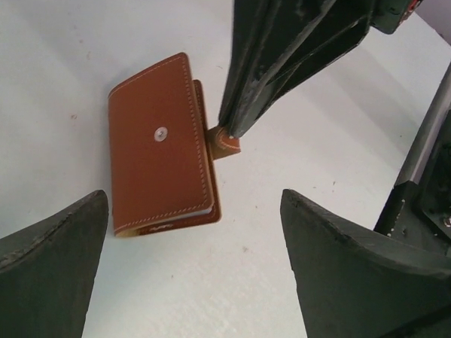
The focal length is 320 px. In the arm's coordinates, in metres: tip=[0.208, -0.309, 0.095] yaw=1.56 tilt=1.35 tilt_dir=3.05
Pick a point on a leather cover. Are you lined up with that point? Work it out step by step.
Leather cover: pixel (163, 178)
Where the gripper would land if it went straight down: (171, 217)
Gap right in the image: about -0.005 m
Gap up in the image: about 0.024 m
Image right, in the arm's axes = (cos(yaw), sin(yaw)) = (cos(1.56), sin(1.56)) = (0.011, 1.000)
Image up, in the arm's axes = (-sin(yaw), cos(yaw)) = (-1.000, 0.011)
Move = gap right * image right + gap up * image up = -0.005 * (0.011, 1.000) + 0.024 * (-1.000, 0.011) = (-0.024, -0.005) m
New position = tip + move = (0.208, -0.309) + (-0.024, -0.005) = (0.184, -0.314) m
Length of the move = sqrt((-0.024)^2 + (-0.005)^2) = 0.025 m
Lined up (within 0.02 m)? 0.025 >= 0.02, so no
